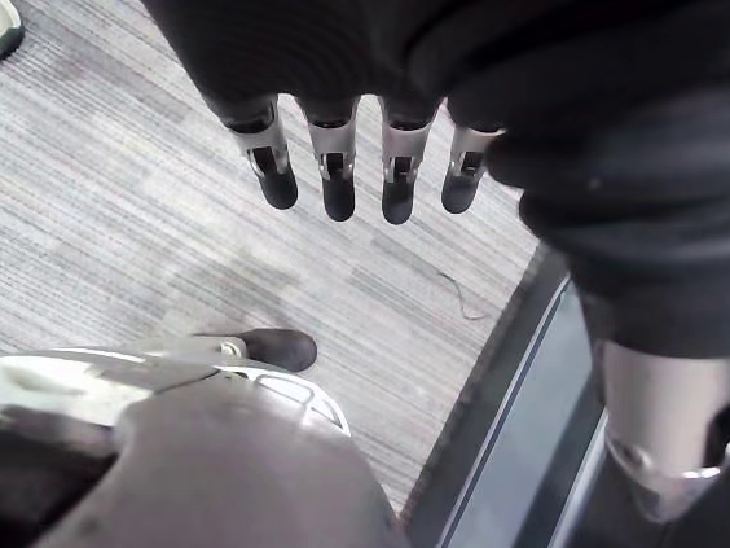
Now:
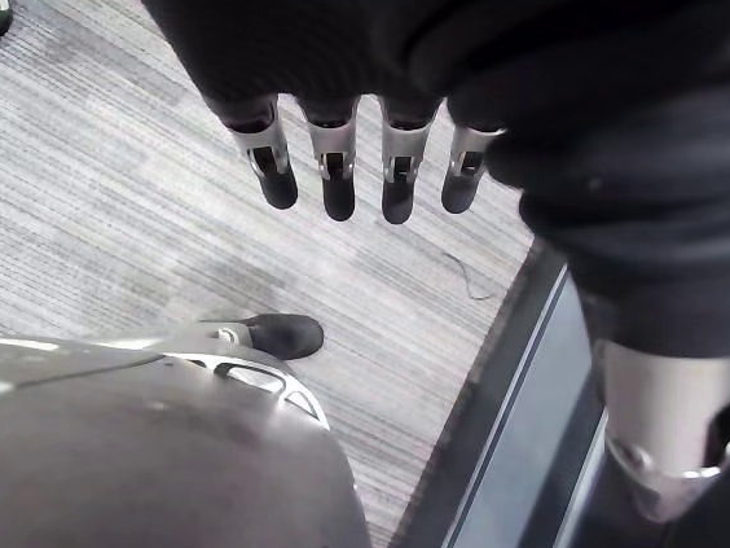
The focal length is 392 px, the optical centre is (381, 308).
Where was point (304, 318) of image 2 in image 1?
[298, 333]
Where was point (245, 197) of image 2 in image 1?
[244, 213]
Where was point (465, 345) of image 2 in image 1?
[458, 364]
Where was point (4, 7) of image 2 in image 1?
[16, 24]
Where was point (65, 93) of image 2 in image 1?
[72, 109]
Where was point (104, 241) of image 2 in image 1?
[104, 253]
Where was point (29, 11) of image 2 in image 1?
[40, 28]
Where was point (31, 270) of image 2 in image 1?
[33, 280]
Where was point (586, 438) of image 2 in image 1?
[575, 463]
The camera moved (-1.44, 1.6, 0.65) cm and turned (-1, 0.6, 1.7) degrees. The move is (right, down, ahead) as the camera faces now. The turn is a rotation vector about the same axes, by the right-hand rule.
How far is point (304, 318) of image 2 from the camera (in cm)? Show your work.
Same point in image 1: (298, 333)
Lens distortion: small
With the camera's turn undone = (298, 333) rotated by (1, -0.6, -1.7) degrees = (294, 329)
Parallax in y = 329 - 318 = 11 px
Pixels from centre = 329 - 308 = 21 px
Depth = (focal length × move down - pixels from centre × move ahead) / parallax = (392 × 1.6 - 21 × 0.65) / 11 = (627.2 - 13.65) / 11 = 613.55 / 11 = 55.8 cm
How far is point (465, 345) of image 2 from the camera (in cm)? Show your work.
Same point in image 1: (458, 364)
Lens distortion: small
With the camera's turn undone = (458, 364) rotated by (1, -0.6, -1.7) degrees = (455, 355)
Parallax in x = 455 - 465 = -10 px
Pixels from centre = 455 - 381 = 74 px
Depth = (focal length × move right - pixels from centre × move ahead) / parallax = (392 × (-1.44) - 74 × 0.65) / (-10) = (-564.48 - 48.1) / (-10) = -612.58 / (-10) = 61.3 cm
